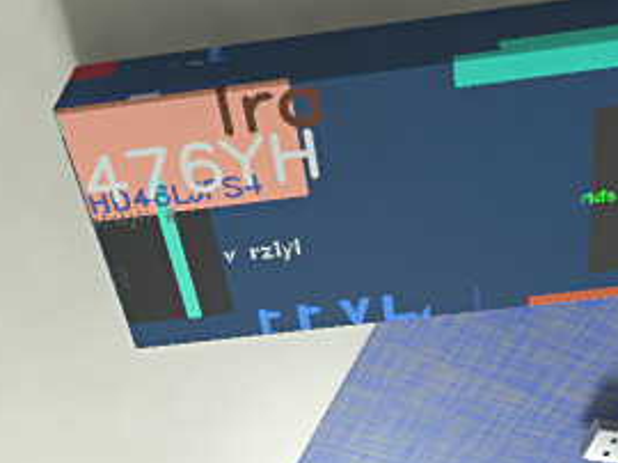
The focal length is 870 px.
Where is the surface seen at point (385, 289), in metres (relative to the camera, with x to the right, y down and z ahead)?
(0.017, 0.013, 0.190)

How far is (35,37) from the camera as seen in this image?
179 millimetres

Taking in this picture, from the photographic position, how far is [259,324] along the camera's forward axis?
0.642 ft

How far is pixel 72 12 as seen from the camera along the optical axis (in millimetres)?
175

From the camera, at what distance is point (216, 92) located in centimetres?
16.2

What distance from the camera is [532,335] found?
0.226 m

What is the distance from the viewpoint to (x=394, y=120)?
0.165 meters

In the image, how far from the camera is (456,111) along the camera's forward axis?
16.4cm

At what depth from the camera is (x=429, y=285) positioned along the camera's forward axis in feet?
0.620
